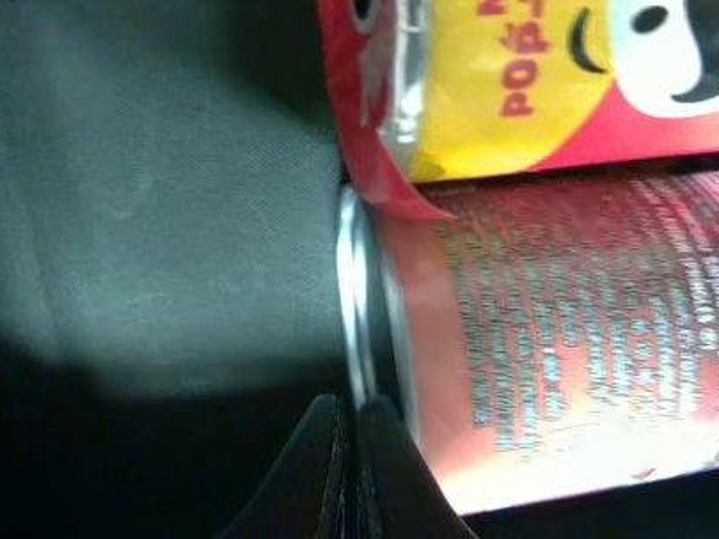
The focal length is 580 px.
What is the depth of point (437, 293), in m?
0.09
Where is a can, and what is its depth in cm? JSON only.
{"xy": [622, 332], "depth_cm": 8.9}
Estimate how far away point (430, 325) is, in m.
0.09
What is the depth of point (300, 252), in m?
0.14
